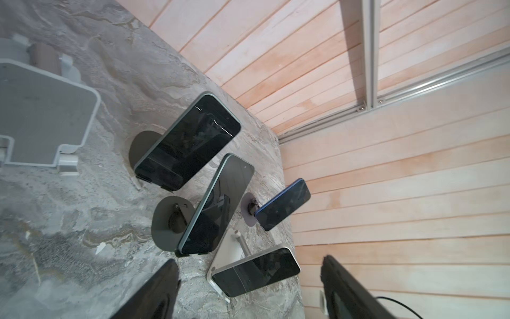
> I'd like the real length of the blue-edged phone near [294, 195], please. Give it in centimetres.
14.6 centimeters.
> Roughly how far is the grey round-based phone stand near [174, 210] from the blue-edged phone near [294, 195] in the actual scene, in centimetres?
27.9 centimeters.
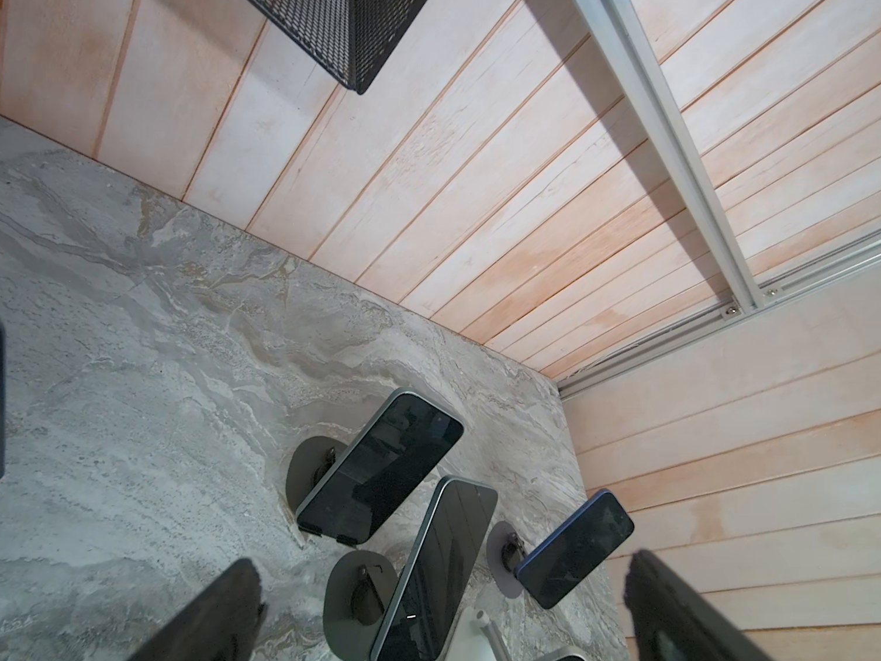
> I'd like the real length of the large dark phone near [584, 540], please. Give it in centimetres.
14.6 centimeters.
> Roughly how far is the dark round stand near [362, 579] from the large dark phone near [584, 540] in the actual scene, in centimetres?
26.4 centimeters.
